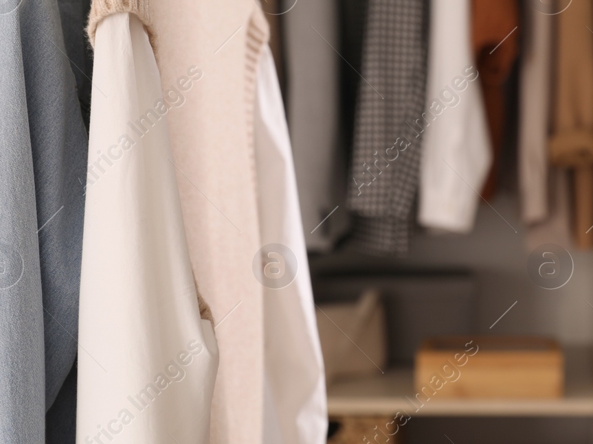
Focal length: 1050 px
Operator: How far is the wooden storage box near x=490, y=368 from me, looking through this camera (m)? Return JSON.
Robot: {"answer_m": 1.78}
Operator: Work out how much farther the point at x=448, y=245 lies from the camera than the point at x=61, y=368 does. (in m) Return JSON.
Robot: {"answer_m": 1.11}
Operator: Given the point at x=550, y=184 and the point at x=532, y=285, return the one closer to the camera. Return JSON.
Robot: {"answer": "point at x=550, y=184"}
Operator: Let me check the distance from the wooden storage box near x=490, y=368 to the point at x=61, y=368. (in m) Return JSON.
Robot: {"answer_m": 0.94}
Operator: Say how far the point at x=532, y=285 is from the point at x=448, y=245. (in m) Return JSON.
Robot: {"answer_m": 0.19}
